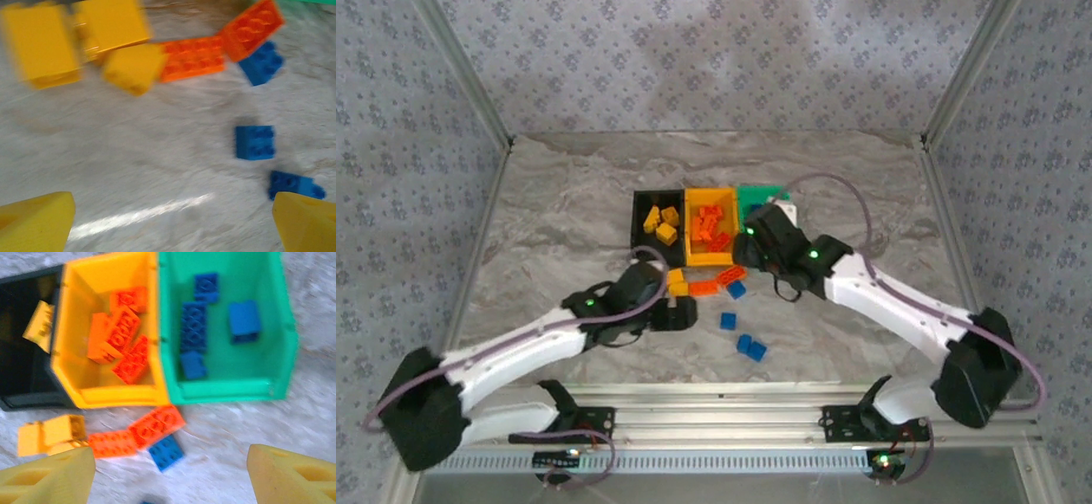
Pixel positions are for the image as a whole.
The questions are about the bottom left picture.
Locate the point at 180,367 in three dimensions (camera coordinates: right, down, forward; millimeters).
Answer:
(13, -12, 238)

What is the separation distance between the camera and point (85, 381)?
0.263 meters

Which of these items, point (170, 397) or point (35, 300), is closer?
point (170, 397)

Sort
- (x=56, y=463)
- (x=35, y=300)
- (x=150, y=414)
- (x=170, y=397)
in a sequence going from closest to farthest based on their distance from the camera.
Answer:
(x=56, y=463), (x=170, y=397), (x=150, y=414), (x=35, y=300)

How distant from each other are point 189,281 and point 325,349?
188mm

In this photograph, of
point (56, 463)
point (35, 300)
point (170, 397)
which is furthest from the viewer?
point (35, 300)

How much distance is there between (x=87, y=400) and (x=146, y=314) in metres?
0.145

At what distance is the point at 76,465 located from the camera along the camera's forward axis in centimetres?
7.8

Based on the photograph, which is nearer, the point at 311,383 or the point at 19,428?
the point at 311,383

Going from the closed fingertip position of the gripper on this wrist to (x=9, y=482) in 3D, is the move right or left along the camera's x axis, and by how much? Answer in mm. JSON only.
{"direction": "left", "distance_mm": 51}

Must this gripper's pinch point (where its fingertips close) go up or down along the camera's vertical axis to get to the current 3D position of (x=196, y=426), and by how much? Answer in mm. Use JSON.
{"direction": "down", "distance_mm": 24}

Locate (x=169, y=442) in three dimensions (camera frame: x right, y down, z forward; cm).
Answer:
(0.1, 7.3, 23.2)

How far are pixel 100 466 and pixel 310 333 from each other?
0.313 m

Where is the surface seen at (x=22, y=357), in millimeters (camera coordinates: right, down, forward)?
(-223, -31, 310)

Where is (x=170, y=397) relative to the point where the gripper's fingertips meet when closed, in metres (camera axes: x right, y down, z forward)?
(0.001, -0.014, 0.131)

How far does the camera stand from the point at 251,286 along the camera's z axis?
0.264 metres

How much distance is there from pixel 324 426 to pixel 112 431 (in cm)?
25.1

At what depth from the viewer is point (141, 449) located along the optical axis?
0.260m

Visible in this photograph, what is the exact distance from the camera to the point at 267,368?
0.228 meters

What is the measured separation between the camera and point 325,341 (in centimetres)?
23.8

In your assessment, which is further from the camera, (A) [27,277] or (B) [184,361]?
(A) [27,277]

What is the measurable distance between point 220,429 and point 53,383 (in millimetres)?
253

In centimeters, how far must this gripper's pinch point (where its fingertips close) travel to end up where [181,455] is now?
14.6

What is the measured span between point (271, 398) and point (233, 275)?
0.167 metres

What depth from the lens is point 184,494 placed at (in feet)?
0.776

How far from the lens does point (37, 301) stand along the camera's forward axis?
31.6 cm

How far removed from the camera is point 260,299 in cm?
23.3
